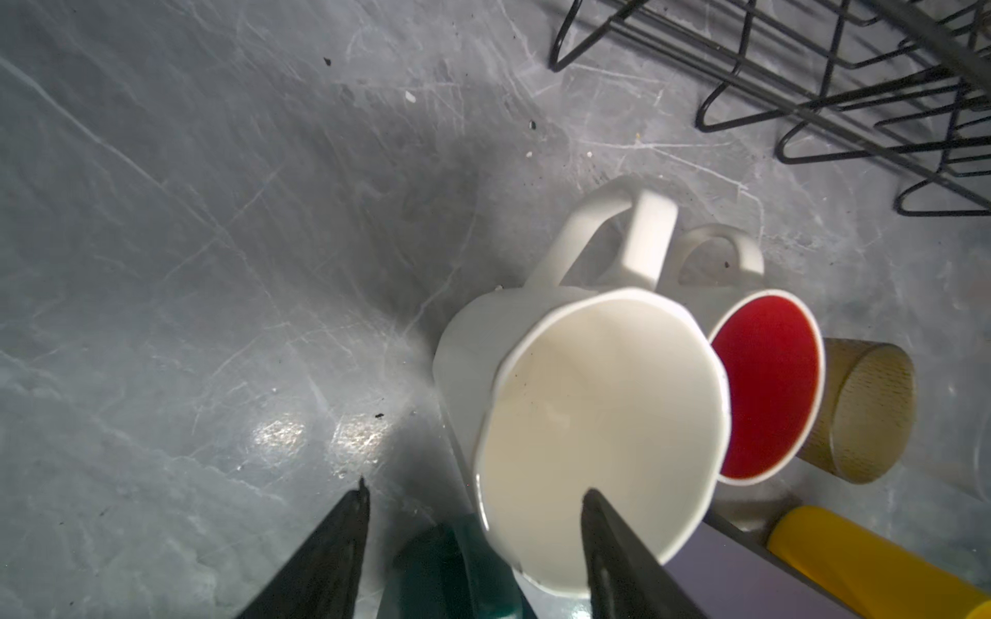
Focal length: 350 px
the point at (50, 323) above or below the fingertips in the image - above
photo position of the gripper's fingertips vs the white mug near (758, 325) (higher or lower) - lower
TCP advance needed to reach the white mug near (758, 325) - 9.2 cm
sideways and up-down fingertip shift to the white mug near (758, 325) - 14.8 cm right; 0.3 cm up
